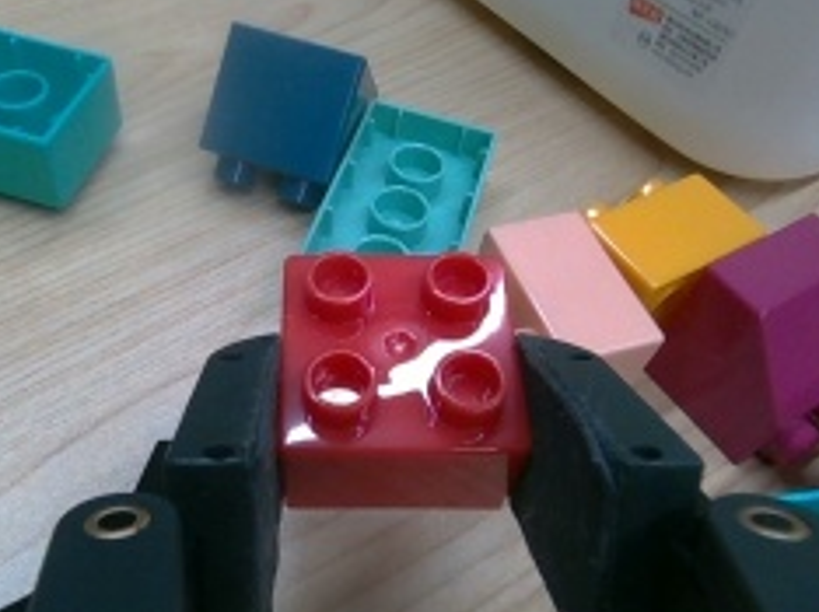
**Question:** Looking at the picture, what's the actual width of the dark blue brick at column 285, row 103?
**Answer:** 3.3 cm

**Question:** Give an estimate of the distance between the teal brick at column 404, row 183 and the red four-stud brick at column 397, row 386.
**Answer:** 9.0 cm

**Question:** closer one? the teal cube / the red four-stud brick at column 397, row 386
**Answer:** the red four-stud brick

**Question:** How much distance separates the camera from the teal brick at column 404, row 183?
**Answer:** 17.4 cm

